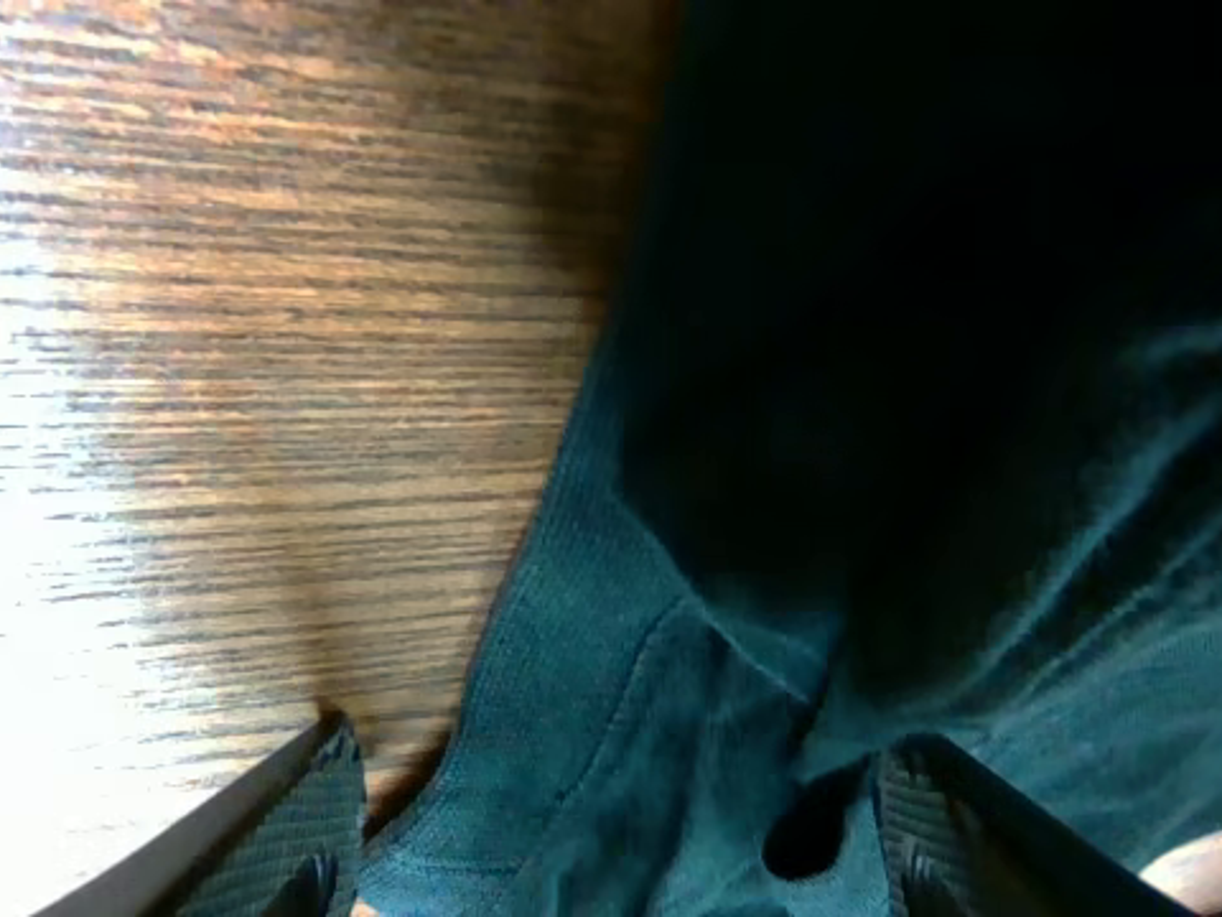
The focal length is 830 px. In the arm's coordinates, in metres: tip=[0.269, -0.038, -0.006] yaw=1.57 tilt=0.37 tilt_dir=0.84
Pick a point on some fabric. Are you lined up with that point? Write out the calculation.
Fabric: pixel (994, 480)
Where the gripper would land: (608, 721)
Gap right in the picture ≈ 0.039 m
Gap up in the picture ≈ 0.032 m
Picture right, in the arm's axes = (cos(yaw), sin(yaw)) = (cos(1.57), sin(1.57)) = (0.001, 1.000)
Picture up, in the arm's axes = (-sin(yaw), cos(yaw)) = (-1.000, 0.001)
Move = gap right · picture right + gap up · picture up = 0.039 · (0.001, 1.000) + 0.032 · (-1.000, 0.001) = (-0.032, 0.039) m
Goal = tip + move = (0.269, -0.038) + (-0.032, 0.039) = (0.237, 0.001) m
Distance to move = √((-0.032)² + 0.039²) = 0.050 m
Lined up (within 0.02 m)? 0.050 ≥ 0.02, so no
